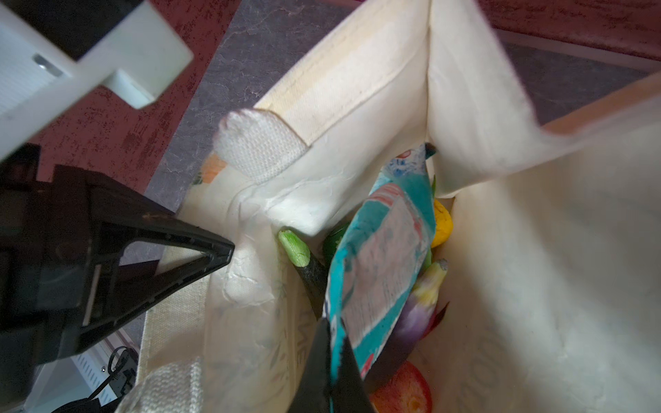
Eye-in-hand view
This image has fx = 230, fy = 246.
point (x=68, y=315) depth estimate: 9.0 cm
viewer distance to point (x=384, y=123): 12.6 cm
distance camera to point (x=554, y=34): 31.9 cm
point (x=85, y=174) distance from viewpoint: 10.7 cm
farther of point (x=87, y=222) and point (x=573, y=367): point (x=573, y=367)
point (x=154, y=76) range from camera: 8.6 cm
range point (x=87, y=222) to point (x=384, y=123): 13.6 cm
